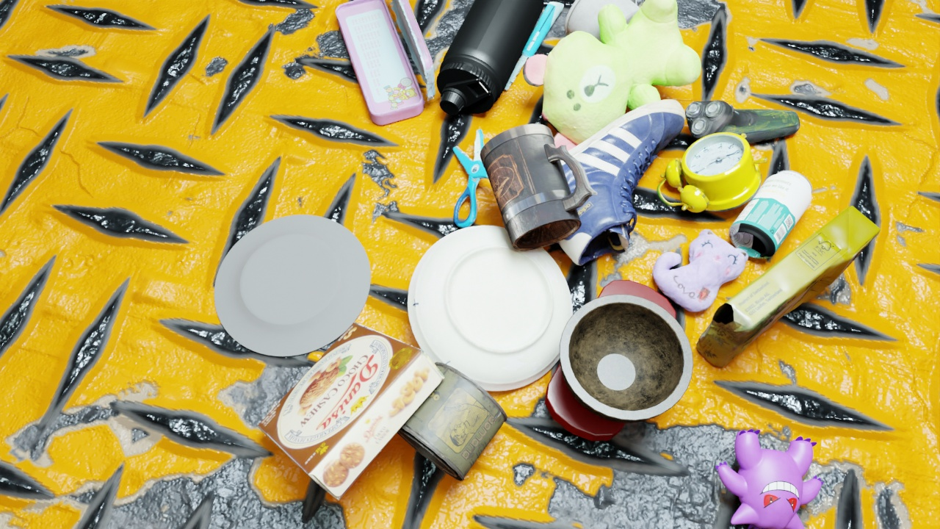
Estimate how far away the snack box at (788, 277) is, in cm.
68.3
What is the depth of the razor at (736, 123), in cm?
81.7
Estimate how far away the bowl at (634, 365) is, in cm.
64.2
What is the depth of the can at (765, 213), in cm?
76.2
